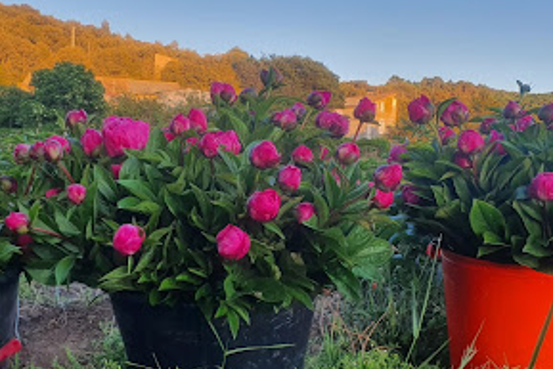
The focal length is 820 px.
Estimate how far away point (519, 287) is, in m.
1.31
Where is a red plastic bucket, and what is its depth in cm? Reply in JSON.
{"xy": [523, 316], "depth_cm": 132.2}
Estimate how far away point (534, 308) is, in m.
1.31
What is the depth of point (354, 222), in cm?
120.5
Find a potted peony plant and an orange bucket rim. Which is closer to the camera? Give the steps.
Potted peony plant: pixel (207, 228), depth ≈ 116.6 cm
Orange bucket rim: pixel (529, 270), depth ≈ 129.6 cm
Compare the depths: 116.6 < 129.6
Closer to the camera: potted peony plant
